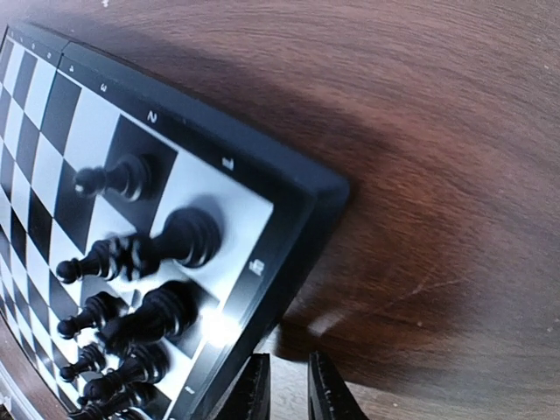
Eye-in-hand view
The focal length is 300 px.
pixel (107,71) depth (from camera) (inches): 4
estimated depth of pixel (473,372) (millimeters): 72
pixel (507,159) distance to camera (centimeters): 6
